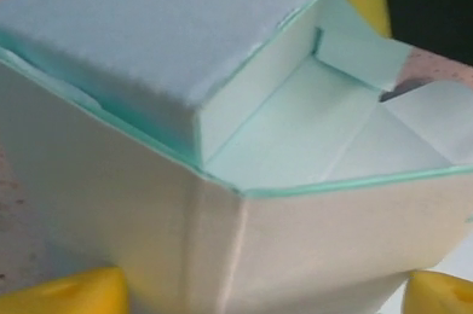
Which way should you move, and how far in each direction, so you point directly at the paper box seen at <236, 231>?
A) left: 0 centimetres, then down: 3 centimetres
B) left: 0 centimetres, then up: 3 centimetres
B
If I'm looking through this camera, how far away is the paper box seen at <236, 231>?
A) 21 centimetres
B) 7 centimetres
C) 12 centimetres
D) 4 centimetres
B
